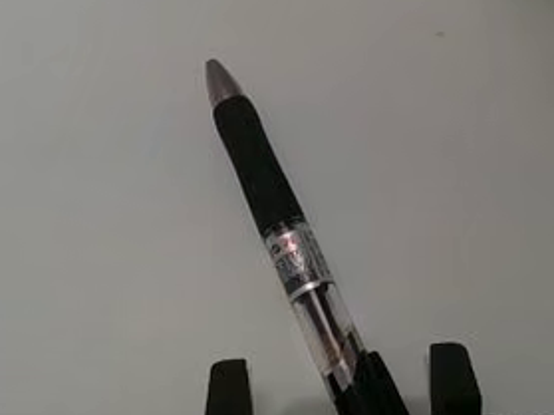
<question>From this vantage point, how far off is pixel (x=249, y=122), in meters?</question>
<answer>0.199 m.</answer>
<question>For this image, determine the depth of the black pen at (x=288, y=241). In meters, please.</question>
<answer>0.188 m.</answer>
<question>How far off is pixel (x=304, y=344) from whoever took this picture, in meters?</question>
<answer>0.187 m.</answer>
